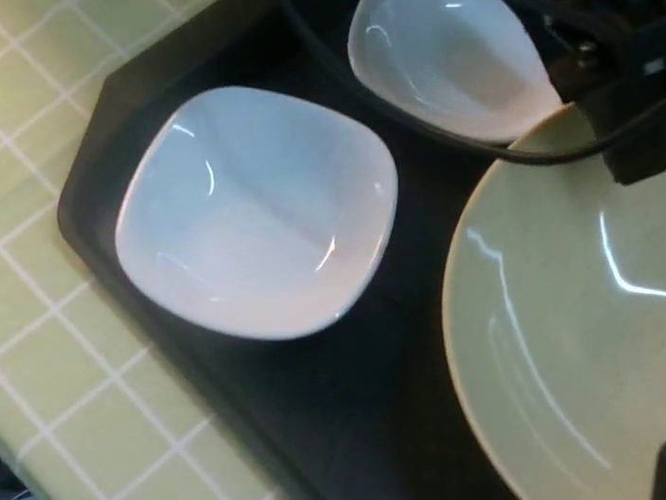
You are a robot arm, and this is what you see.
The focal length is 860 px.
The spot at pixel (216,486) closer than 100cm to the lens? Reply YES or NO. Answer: YES
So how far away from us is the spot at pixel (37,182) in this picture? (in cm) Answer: 46.9cm
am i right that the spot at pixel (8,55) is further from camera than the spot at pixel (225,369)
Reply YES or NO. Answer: YES
